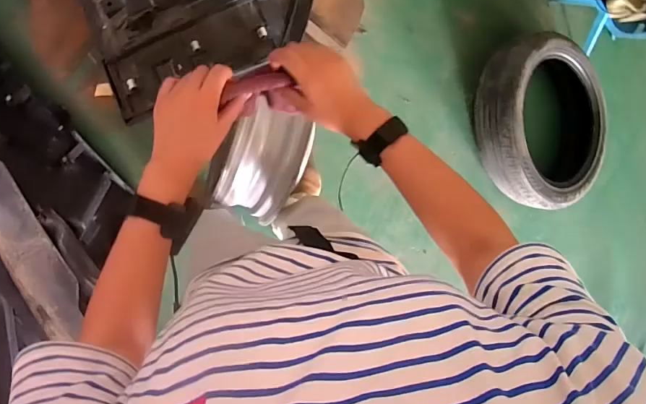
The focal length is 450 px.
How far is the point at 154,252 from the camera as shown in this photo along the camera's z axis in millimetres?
414

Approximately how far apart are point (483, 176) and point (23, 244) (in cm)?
145.7

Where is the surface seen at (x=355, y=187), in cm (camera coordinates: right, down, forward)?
(11.7, -5.0, 158.8)

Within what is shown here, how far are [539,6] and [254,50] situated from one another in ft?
5.23

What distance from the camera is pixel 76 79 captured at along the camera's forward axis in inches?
45.20

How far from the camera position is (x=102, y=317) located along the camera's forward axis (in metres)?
0.38

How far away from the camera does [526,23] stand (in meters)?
1.59

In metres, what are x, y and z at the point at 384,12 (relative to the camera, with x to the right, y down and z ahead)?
(0.252, -0.666, 1.498)

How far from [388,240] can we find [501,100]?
626 millimetres

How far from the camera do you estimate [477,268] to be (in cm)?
42.2

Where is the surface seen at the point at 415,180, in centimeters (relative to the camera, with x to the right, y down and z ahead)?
(10.0, -2.2, 47.3)

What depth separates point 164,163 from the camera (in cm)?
43.5

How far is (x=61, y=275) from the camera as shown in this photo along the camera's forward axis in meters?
0.94

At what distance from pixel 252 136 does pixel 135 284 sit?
608mm

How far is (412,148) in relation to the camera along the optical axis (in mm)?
472

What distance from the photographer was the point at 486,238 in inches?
16.32
